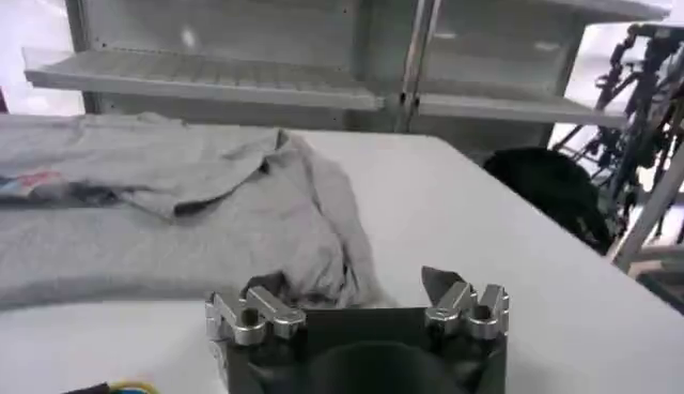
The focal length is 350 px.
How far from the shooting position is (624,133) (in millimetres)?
1553

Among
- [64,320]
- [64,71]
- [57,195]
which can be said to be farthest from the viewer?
[64,71]

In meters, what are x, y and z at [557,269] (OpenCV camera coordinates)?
(0.167, 0.053, 0.271)

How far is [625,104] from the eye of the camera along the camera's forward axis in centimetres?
156.6

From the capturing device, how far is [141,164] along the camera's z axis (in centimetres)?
32.8

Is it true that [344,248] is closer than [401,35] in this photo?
Yes

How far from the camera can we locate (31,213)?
0.790 feet

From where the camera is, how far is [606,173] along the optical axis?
1.601 m

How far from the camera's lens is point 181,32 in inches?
45.57

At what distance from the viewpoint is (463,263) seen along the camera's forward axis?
0.263m

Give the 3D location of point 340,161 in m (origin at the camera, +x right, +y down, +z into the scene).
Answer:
(-0.005, -0.047, 0.408)

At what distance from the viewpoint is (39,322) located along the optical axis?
0.553 feet

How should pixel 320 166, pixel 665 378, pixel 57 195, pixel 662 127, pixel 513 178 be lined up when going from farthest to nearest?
pixel 662 127
pixel 513 178
pixel 320 166
pixel 57 195
pixel 665 378

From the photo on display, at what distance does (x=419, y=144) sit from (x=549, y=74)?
1.451 metres

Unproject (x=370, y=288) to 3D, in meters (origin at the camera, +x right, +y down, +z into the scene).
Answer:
(0.017, 0.056, 0.225)

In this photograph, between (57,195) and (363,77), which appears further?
(363,77)

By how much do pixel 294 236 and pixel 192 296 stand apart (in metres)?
0.082

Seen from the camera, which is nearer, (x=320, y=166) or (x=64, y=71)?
(x=320, y=166)

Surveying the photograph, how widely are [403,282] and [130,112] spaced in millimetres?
1307

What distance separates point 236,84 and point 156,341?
907mm

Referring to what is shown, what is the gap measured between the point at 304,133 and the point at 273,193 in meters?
0.198

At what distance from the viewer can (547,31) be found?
148.4 centimetres

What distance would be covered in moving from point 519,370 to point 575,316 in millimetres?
73
